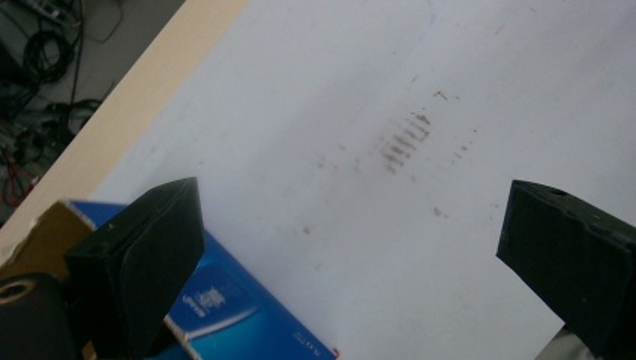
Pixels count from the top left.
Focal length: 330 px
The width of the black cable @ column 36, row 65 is 20.0 centimetres.
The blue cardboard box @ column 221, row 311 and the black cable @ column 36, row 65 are 154.7 centimetres apart.
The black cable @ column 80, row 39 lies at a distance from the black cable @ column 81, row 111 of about 30.3 centimetres.
